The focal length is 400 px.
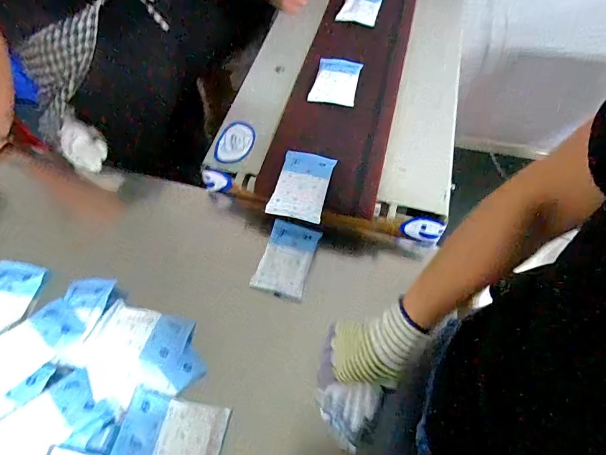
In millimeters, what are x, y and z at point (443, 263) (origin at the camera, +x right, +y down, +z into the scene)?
(154, 40, 438)

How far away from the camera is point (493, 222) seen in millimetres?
396

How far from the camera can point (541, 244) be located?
0.39m

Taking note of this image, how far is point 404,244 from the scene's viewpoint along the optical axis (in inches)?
29.08

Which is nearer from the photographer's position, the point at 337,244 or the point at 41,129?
the point at 337,244

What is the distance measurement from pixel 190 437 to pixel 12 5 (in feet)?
2.51

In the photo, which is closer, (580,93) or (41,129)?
(580,93)

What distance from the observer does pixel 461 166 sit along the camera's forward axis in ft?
2.17

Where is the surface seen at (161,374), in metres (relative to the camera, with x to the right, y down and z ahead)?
(-0.207, 0.214, 0.585)

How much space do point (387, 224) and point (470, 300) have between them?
0.918 ft

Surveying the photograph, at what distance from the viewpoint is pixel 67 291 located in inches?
25.75

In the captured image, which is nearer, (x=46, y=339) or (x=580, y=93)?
(x=580, y=93)

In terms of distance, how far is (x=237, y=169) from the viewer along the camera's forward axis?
0.71 metres

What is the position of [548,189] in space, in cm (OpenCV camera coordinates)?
(22.0, -3.4, 35.8)

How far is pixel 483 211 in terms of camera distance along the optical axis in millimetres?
396

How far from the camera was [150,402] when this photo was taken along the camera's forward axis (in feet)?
1.80

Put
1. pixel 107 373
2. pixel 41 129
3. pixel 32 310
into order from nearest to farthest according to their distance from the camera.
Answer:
pixel 107 373
pixel 32 310
pixel 41 129

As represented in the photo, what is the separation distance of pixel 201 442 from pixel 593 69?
0.67 meters

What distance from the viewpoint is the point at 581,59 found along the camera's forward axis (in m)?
0.45

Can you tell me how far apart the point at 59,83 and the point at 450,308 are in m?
0.82

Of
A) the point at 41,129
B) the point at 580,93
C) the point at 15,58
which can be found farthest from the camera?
the point at 41,129

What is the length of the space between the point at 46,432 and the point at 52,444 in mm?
25

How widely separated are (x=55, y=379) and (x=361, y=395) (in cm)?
43.7
